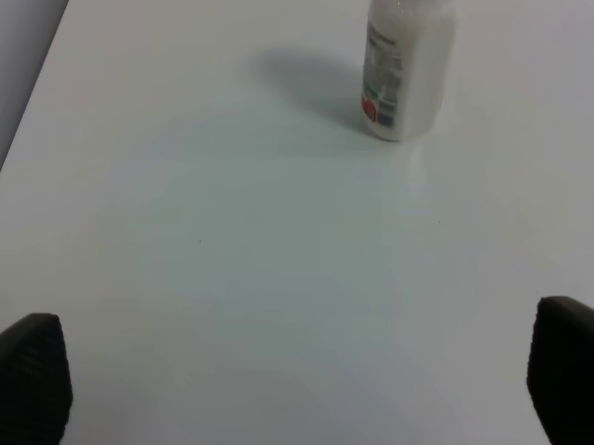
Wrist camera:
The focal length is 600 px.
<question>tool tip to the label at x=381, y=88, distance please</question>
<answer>12.2 inches.</answer>
